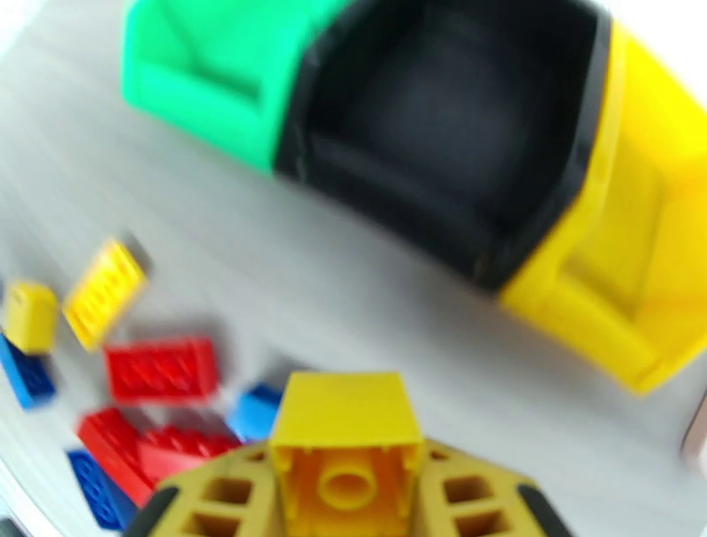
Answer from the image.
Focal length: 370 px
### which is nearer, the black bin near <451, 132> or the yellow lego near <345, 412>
the yellow lego

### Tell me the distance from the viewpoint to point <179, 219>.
about 20 cm

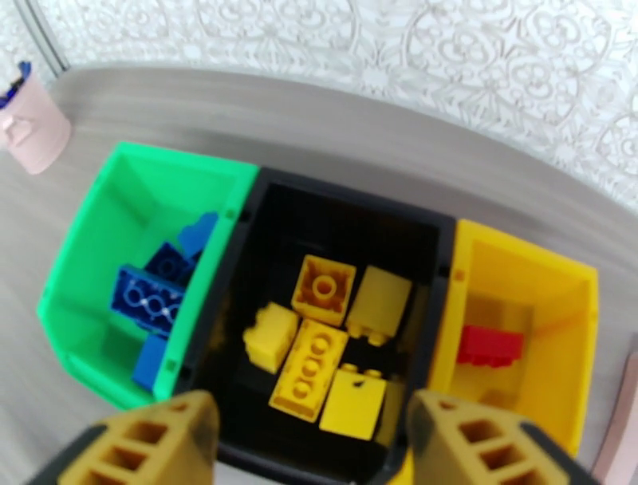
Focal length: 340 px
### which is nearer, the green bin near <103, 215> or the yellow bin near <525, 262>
the yellow bin

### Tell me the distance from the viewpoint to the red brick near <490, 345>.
about 19 cm

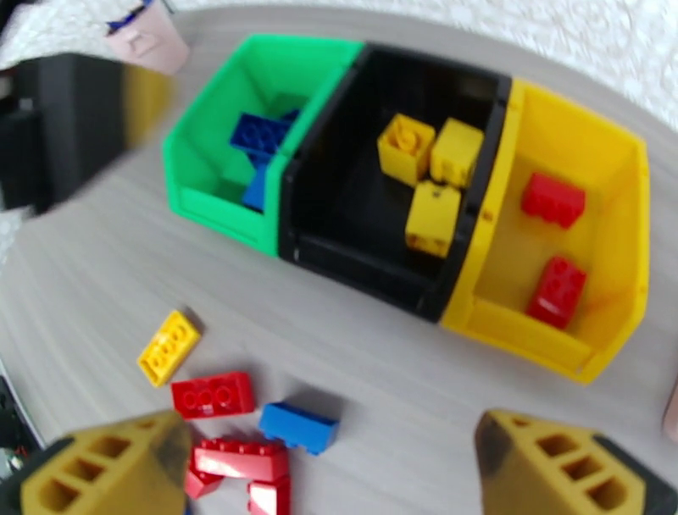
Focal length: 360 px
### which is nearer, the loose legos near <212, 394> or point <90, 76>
point <90, 76>

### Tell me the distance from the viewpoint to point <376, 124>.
about 29 cm

